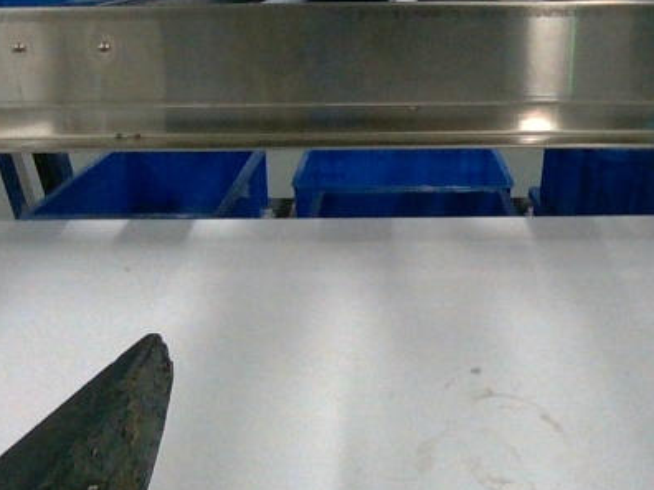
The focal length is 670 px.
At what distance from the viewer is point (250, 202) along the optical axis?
131.0 cm

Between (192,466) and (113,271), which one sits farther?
(113,271)

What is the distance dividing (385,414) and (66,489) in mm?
308

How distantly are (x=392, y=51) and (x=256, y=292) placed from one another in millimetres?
189

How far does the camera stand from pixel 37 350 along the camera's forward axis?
17.27 inches

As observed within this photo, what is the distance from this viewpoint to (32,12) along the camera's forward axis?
44.0 centimetres

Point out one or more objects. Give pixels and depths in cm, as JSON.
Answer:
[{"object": "rail", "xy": [379, 70], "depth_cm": 44.5}]

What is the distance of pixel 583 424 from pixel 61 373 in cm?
30.2

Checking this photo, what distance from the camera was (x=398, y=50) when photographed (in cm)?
43.6

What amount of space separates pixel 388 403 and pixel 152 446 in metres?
0.293

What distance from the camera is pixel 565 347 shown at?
40.6 centimetres

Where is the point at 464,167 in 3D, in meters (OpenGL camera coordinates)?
(0.303, 0.171, -1.448)

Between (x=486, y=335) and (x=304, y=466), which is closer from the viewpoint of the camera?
(x=304, y=466)

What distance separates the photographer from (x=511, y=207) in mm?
1114

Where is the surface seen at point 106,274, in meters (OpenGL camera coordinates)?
(-0.158, -0.021, -0.503)

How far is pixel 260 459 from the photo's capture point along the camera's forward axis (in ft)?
1.158

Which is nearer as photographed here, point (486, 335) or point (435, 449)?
point (435, 449)

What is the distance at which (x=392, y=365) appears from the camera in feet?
1.322
